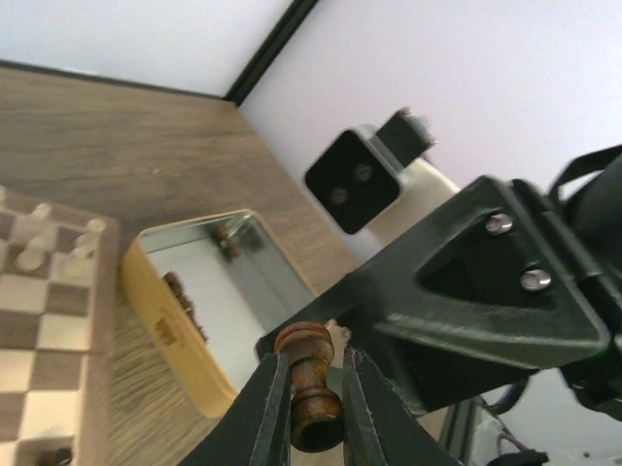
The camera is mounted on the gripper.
Q: Report the depth value at the surface at (474, 324).
A: 10.0 cm.
Q: Estimate the distance between the camera and the surface at (42, 70).
A: 50.7 cm.
Q: Could you figure out which of the surface at (299, 182) and the surface at (118, 205) is farther away?
A: The surface at (299, 182).
Q: depth of the surface at (190, 60)
A: 67.6 cm.
Q: Which is closer to where the photo was taken from, the surface at (439, 337) or the surface at (124, 194)?
A: The surface at (439, 337).
